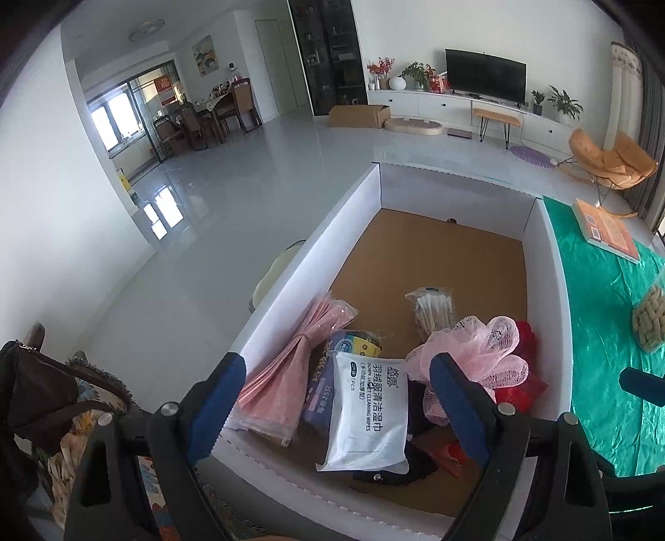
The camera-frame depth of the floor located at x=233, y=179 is 204.4 cm.
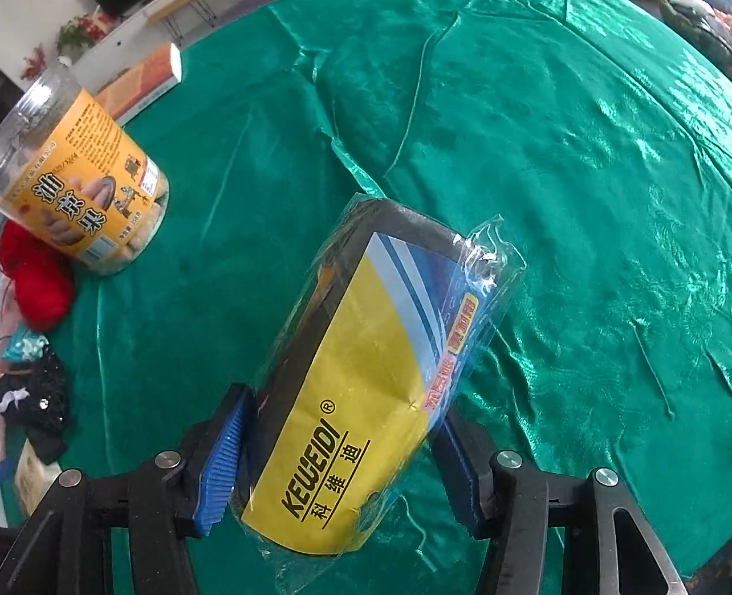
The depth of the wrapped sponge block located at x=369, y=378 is 9.1 cm.
